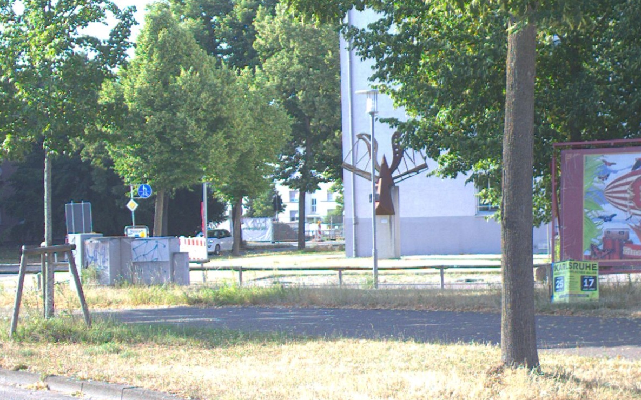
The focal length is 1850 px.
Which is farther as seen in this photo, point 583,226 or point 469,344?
point 583,226

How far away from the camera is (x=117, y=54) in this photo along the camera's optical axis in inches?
921

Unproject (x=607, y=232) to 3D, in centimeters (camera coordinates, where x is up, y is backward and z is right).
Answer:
(-46, -2699, 419)

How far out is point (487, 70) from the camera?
2773cm

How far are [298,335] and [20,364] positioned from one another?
5.42 m

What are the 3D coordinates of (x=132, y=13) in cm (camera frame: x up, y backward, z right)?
(241, -2419, -244)

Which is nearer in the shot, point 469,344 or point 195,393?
point 195,393

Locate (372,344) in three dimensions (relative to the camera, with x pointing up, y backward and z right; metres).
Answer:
(-1.73, -22.28, 0.63)

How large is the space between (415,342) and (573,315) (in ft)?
10.8

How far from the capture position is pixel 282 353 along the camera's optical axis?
22.1 metres

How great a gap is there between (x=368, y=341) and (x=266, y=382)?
633cm

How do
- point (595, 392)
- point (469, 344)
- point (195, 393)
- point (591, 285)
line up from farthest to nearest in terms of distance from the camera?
point (591, 285)
point (469, 344)
point (195, 393)
point (595, 392)

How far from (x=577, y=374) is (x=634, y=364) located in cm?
124

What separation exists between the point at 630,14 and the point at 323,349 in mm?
9219

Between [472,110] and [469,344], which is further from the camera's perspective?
[472,110]

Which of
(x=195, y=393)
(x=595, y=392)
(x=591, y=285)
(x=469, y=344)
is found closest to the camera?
(x=595, y=392)

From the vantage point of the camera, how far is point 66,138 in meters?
22.9

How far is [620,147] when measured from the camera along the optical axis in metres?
27.3

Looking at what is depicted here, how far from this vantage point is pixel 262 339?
24.1 metres

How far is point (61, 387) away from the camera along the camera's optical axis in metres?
18.2

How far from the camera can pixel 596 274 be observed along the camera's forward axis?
2681 cm

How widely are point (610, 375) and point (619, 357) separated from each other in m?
2.25

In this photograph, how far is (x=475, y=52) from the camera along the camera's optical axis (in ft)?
94.0
